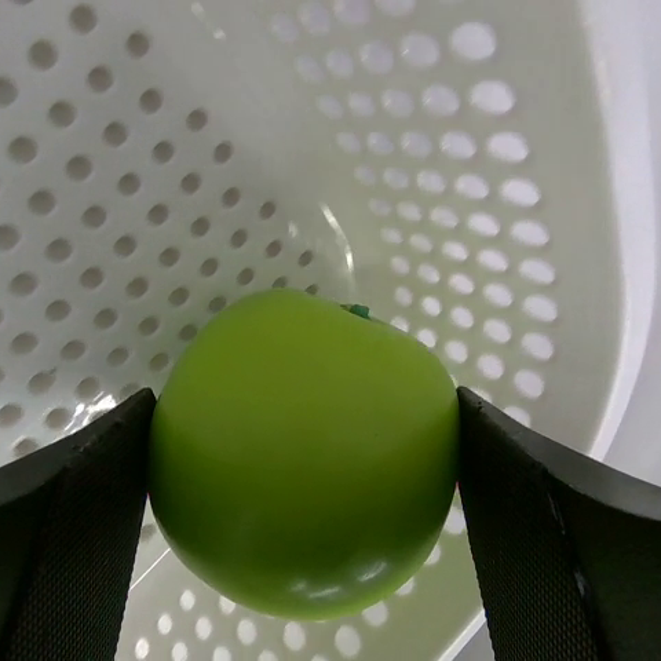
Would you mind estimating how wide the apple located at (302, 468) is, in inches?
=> roughly 2.8 in
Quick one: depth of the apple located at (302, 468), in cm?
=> roughly 10.7 cm
